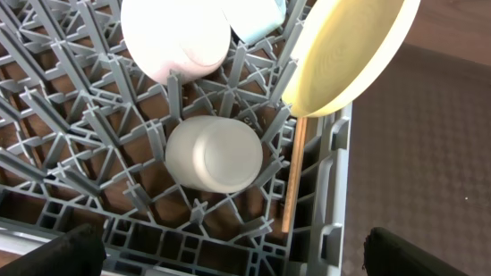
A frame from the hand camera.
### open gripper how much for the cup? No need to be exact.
57 millimeters

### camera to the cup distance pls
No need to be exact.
216 millimeters

